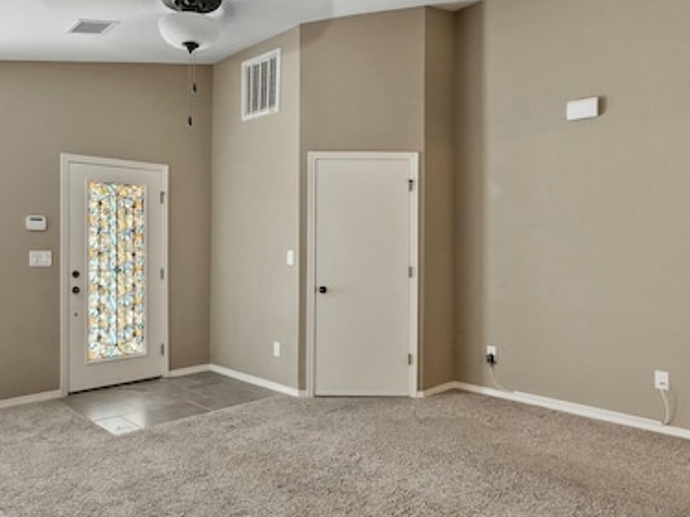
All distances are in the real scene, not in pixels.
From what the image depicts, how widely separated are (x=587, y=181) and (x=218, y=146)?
11.1 ft

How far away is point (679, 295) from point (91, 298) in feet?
14.9

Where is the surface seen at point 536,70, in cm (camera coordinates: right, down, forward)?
(148, -148, 465)

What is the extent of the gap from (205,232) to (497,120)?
2.97 metres

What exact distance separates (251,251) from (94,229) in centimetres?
142

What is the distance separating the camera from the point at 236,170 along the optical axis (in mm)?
5503

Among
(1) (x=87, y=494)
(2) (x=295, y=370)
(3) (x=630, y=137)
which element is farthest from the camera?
(2) (x=295, y=370)

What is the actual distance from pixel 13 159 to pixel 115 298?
4.86ft

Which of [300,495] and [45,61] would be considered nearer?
[300,495]

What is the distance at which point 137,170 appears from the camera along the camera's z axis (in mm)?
5193

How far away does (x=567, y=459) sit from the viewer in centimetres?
360

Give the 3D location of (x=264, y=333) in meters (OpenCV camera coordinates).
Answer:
(-0.76, 0.69, 5.24)

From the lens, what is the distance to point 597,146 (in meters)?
4.34

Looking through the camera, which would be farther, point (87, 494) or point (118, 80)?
point (118, 80)

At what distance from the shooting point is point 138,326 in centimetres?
527

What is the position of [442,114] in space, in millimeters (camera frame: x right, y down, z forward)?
(822, -1243, 5034)

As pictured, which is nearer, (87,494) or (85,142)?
(87,494)

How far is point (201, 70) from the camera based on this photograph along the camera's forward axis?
224 inches

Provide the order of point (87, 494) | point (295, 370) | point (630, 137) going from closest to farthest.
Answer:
point (87, 494) → point (630, 137) → point (295, 370)

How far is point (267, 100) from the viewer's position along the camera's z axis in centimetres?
513

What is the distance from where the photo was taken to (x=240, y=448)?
3654 millimetres

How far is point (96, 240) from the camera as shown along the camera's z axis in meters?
4.94

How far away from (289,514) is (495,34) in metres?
4.04
